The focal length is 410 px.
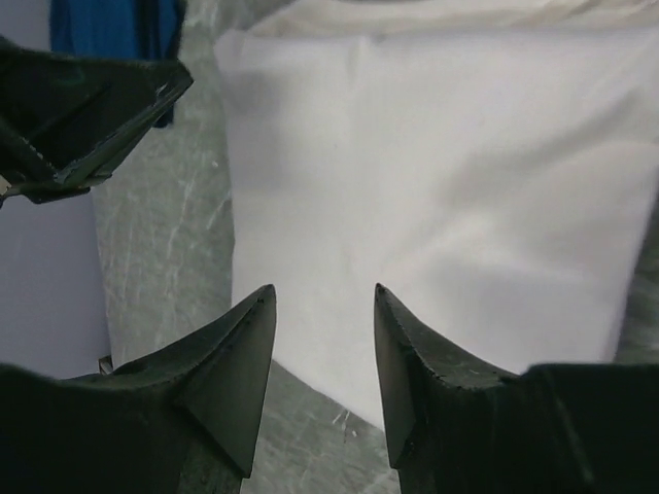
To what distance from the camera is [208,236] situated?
0.396 metres

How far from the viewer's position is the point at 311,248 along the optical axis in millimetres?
285

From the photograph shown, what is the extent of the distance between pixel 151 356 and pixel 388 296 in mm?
70

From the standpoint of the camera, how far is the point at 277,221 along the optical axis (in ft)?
0.999

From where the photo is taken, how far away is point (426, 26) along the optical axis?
20.9 centimetres

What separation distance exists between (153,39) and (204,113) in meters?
0.081

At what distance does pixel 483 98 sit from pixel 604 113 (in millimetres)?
50

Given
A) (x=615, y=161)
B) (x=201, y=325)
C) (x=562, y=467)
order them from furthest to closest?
(x=201, y=325) → (x=615, y=161) → (x=562, y=467)

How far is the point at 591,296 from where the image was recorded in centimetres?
18.4

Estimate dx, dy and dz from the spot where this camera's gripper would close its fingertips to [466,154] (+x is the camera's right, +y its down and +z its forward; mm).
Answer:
(69, -63, 50)

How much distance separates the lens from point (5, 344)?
612 millimetres

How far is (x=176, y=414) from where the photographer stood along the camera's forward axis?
0.197ft

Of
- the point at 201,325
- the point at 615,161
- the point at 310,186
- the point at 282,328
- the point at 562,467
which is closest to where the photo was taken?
the point at 562,467

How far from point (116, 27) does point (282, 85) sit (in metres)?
0.211

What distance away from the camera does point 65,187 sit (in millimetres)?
209

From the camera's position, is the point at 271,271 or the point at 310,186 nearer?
the point at 310,186

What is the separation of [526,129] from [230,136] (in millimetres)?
227

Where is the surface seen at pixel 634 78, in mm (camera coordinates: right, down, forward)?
(117, -65, 158)

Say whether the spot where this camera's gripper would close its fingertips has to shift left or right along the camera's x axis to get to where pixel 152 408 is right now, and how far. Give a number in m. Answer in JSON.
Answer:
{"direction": "left", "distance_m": 0.019}

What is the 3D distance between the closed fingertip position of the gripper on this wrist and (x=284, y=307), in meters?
0.170

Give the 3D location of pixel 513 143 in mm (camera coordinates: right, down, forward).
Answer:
(82, -47, 188)

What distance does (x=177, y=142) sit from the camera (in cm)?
39.8

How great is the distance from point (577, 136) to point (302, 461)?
1.124 ft

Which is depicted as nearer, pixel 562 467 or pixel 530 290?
pixel 562 467

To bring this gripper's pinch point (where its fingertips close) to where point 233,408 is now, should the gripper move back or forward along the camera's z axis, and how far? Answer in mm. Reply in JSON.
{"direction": "back", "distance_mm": 59}

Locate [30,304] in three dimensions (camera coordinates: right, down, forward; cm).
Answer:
(-47.5, 9.2, 61.8)
